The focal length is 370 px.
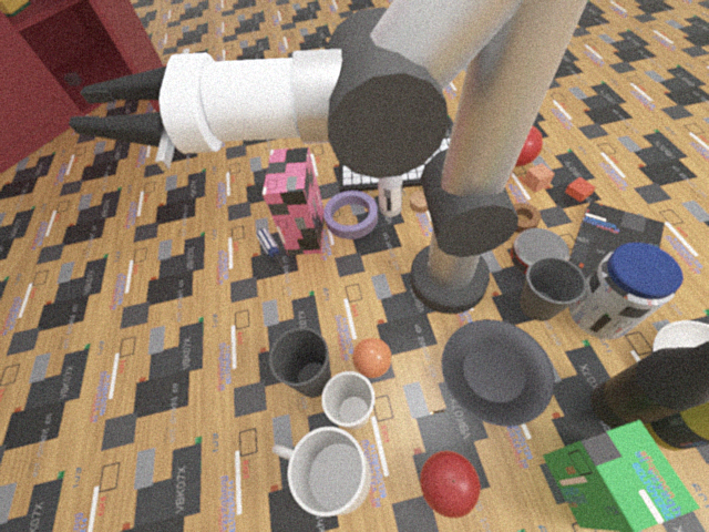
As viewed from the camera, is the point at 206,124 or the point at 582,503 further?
the point at 582,503

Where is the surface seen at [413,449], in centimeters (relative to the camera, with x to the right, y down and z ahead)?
(7.9, 24.4, 49.2)

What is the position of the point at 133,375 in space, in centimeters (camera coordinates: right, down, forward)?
(-35.1, 17.3, 58.7)

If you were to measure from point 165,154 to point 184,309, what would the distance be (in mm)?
416

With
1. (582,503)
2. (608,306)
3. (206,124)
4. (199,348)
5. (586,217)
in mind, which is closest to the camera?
(206,124)

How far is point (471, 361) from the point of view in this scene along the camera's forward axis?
544 millimetres

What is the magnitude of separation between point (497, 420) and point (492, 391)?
0.139ft

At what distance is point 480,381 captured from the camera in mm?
528

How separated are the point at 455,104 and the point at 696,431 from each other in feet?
2.501

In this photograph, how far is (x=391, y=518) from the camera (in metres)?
0.453

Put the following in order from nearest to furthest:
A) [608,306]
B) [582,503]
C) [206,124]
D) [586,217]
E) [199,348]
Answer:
[206,124] < [582,503] < [608,306] < [199,348] < [586,217]

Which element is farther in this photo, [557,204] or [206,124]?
[557,204]

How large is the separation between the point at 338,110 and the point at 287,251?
42.9 cm

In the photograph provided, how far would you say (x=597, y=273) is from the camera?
19.45 inches

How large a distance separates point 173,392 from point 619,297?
2.093 ft

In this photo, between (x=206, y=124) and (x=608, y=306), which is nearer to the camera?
(x=206, y=124)

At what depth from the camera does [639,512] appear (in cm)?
33.9

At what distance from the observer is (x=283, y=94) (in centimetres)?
29.1

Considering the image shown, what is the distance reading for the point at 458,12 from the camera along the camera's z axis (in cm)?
24.6

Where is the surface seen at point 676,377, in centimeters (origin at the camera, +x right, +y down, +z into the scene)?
(31.6, 10.9, 36.2)

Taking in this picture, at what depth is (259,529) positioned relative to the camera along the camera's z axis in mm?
459

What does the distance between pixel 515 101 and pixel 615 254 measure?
0.282m

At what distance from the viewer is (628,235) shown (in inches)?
24.68
